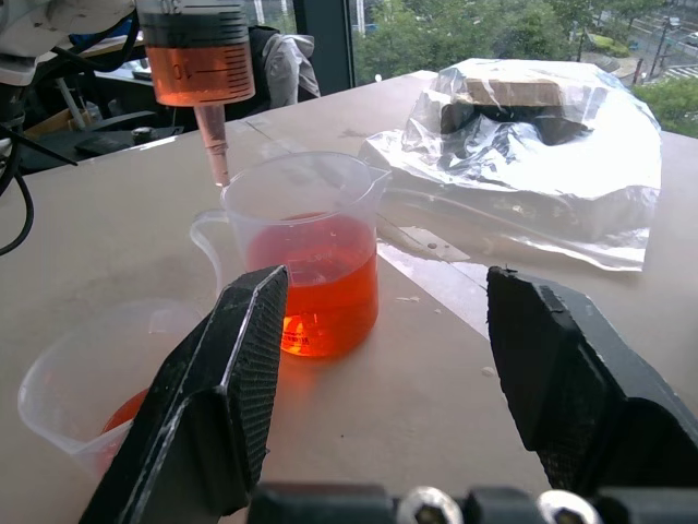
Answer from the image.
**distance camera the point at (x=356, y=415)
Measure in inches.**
Around 9.5 in.

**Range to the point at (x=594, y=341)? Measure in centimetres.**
Around 6.6 cm.

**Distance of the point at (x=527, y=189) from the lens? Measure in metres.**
It's 0.352 m away.

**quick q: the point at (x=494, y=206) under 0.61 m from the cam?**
Yes.

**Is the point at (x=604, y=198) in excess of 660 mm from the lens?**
No.

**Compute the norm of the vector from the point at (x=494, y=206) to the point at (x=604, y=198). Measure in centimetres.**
The distance is about 8.2 cm.

